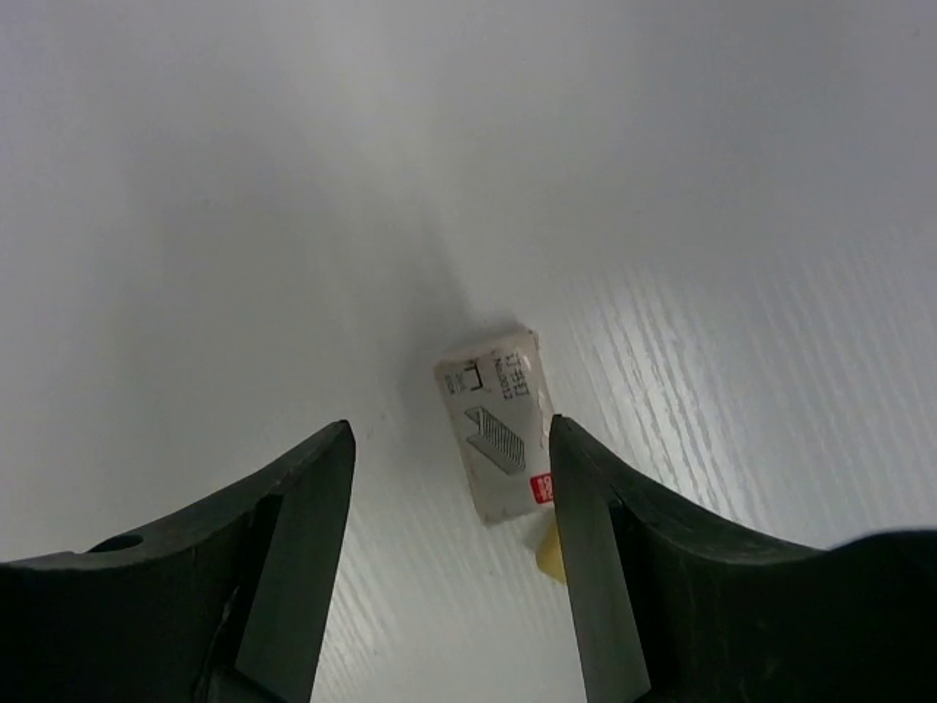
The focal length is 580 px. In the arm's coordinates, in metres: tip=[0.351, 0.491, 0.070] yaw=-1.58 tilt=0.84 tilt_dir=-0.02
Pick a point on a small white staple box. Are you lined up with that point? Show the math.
Small white staple box: pixel (497, 425)
Spot straight below the gripper: (452, 419)
Error right in the image ≈ 0.013 m
Error up in the image ≈ -0.002 m
Image right, in the arm's axes = (cos(yaw), sin(yaw)) = (cos(-1.58), sin(-1.58)) = (-0.009, -1.000)
Image up, in the arm's axes = (-sin(yaw), cos(yaw)) = (1.000, -0.009)
Move = error right · image right + error up · image up = 0.013 · (-0.009, -1.000) + (-0.002) · (1.000, -0.009) = (-0.002, -0.013) m
Goal = tip + move = (0.351, 0.491) + (-0.002, -0.013) = (0.349, 0.478) m
Length of the move = √((-0.002)² + (-0.013)²) = 0.013 m
Lined up (within 0.02 m)? 0.013 < 0.02, so yes
